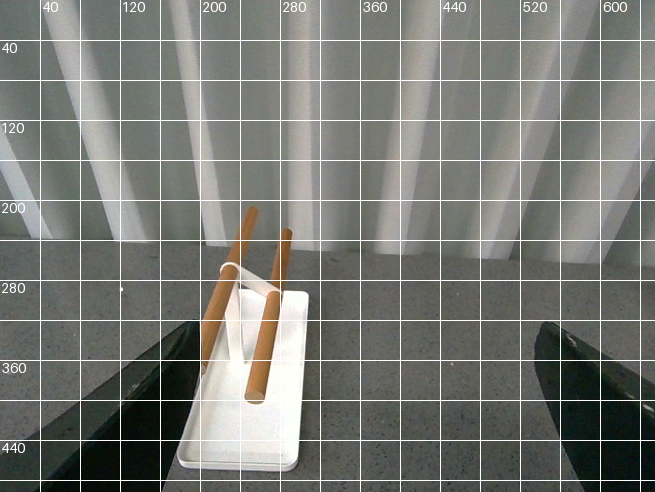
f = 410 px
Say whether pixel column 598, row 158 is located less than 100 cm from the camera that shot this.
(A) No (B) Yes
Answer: (B)
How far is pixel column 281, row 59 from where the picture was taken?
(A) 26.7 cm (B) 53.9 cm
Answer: (B)
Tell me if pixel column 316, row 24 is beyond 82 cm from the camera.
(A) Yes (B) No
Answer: (B)
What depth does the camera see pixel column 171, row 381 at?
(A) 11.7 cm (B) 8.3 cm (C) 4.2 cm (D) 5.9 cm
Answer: (B)
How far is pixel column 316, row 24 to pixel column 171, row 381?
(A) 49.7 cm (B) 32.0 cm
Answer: (A)
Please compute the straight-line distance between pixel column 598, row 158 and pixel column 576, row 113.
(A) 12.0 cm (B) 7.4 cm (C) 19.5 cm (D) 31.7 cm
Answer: (B)
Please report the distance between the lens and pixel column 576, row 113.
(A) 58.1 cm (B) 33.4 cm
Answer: (A)
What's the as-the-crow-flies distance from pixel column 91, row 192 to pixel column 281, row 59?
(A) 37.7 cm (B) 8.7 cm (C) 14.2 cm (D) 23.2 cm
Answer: (A)
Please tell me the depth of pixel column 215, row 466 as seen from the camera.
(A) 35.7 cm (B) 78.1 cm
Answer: (A)
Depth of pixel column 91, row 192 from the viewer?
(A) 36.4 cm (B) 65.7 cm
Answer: (B)
